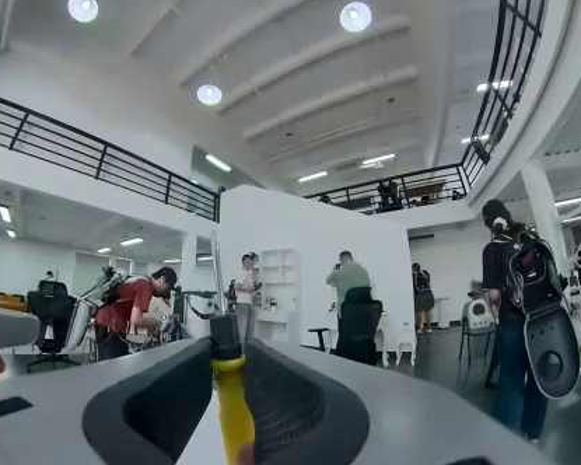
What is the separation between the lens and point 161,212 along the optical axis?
11.294ft

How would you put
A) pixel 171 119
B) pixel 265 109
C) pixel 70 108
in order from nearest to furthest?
pixel 70 108 → pixel 171 119 → pixel 265 109

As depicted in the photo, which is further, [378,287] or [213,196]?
[213,196]

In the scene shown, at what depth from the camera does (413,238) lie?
5.22 metres

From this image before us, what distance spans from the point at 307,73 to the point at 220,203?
390.0cm

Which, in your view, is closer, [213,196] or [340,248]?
[340,248]

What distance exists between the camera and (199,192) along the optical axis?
16.511 ft

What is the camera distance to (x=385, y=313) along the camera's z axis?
3140 millimetres

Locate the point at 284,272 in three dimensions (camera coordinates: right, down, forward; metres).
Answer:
(-0.087, 0.716, 3.818)

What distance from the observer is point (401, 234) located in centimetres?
339.5

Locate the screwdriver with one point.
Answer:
(230, 423)

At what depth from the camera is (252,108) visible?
5491mm

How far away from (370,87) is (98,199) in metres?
6.50

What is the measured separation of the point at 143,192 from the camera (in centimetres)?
340.4

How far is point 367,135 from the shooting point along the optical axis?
6802 mm

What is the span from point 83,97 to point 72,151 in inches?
45.00

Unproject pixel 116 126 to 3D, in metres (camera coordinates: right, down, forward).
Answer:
(-3.109, -2.071, 2.878)

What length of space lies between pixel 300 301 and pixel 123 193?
11.653 feet
